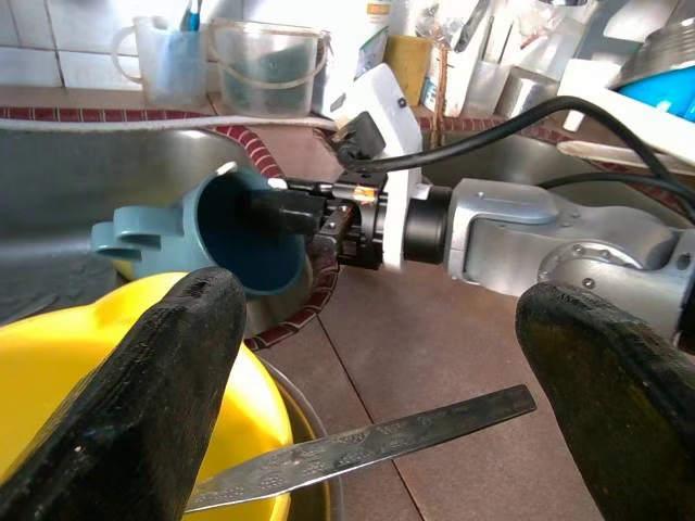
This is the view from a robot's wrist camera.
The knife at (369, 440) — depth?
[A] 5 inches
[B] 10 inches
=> [A] 5 inches
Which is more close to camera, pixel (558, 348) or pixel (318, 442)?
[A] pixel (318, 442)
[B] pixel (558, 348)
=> [B] pixel (558, 348)
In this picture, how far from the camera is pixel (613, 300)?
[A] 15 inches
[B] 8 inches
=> [B] 8 inches
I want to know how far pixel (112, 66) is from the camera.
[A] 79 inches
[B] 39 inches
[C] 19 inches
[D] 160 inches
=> [C] 19 inches
